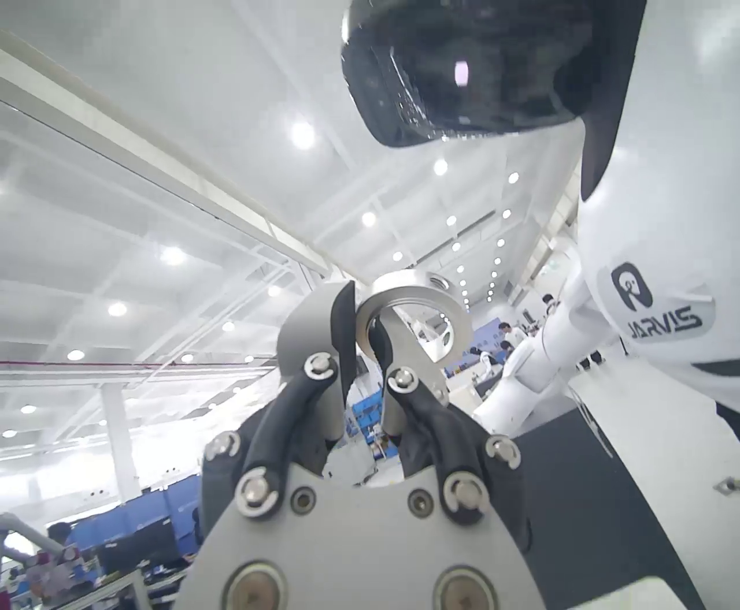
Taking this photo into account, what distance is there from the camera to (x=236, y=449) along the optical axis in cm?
7.2

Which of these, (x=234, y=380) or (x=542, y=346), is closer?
(x=542, y=346)

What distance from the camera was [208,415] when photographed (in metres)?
7.961

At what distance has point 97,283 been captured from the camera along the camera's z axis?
177.50 inches

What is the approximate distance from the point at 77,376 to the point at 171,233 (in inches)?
165.55

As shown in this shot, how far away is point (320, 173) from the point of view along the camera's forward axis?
4743 mm

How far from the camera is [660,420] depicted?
2.244m

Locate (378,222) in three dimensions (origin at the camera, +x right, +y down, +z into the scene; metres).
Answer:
(0.407, -1.998, 6.351)

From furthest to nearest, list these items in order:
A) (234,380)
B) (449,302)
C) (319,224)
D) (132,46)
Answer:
(234,380), (319,224), (132,46), (449,302)

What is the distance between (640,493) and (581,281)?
106.0 cm

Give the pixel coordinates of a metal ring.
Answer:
(399, 286)

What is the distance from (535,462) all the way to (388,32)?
1289 mm

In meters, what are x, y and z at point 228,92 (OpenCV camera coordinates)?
(-1.657, -2.714, 3.317)

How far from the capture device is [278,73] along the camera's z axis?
3342 millimetres

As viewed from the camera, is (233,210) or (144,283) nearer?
(233,210)

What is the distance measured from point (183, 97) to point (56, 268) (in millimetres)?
3343

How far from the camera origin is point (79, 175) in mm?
3168

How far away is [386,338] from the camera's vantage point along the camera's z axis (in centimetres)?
11.1
